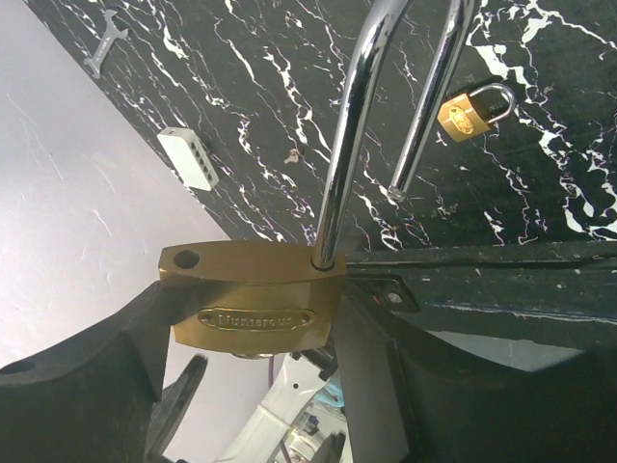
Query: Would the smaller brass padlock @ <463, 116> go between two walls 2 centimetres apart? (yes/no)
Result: no
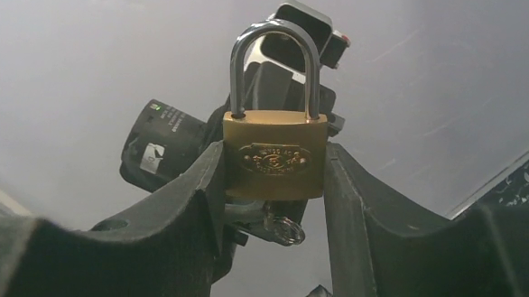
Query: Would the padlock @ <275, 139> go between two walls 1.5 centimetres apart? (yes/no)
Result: no
